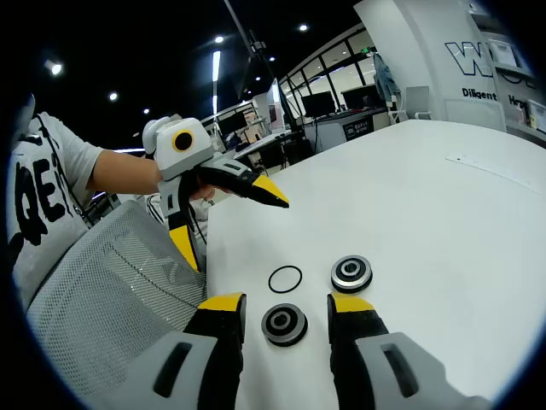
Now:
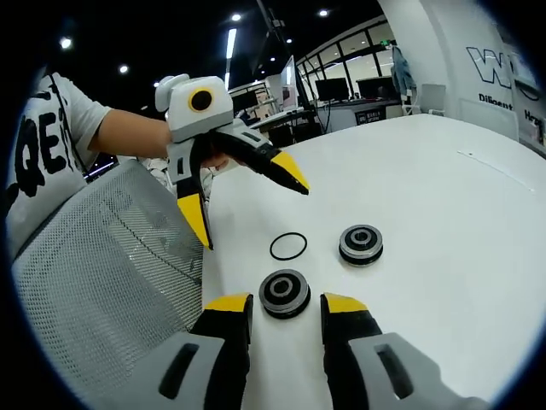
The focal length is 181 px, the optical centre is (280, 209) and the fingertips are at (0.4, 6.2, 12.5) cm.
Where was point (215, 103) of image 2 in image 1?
[195, 143]
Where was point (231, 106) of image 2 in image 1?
[210, 141]
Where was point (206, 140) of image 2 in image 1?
[191, 175]
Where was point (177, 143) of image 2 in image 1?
[166, 181]
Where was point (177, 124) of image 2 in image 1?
[165, 164]
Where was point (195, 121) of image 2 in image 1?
[180, 160]
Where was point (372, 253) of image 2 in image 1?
[362, 282]
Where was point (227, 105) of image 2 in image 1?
[206, 143]
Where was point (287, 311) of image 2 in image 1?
[288, 340]
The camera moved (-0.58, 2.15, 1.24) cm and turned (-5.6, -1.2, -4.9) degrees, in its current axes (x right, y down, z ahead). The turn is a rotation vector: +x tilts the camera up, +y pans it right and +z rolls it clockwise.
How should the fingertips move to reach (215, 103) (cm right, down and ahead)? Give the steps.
Match in image 1: (195, 143)
Lens distortion: too large to triangulate
Depth ≈ 16.1 cm
Right of the camera ≈ -7.0 cm
Down from the camera ≈ -11.4 cm
From the fingertips = (right, down, depth) - fingertips = (-7.0, -11.4, 16.1) - (0.4, 6.2, 12.5) = (-7.4, -17.6, 3.6) cm
Is that point where the fingertips would close? no
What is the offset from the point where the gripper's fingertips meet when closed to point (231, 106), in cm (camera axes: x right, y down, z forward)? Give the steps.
Match in image 1: (210, 141)
Lens distortion: too large to triangulate
Depth ≈ 17.7 cm
Right of the camera ≈ -5.6 cm
Down from the camera ≈ -11.8 cm
From the fingertips = (right, down, depth) - fingertips = (-5.6, -11.8, 17.7) - (0.4, 6.2, 12.5) = (-6.0, -18.0, 5.2) cm
Is that point where the fingertips would close? no
